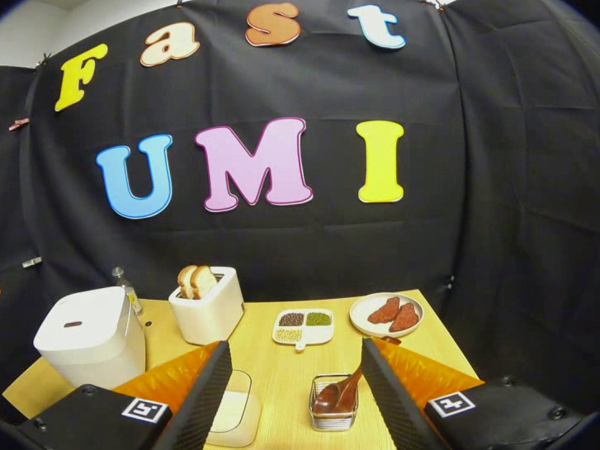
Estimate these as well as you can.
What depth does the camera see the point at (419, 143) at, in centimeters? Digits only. 81.6
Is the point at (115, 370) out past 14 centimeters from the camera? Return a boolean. True
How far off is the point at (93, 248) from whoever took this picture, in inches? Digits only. 32.0
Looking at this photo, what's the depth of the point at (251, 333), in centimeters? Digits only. 65.6
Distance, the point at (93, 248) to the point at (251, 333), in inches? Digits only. 29.3
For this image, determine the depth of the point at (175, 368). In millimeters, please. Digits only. 101
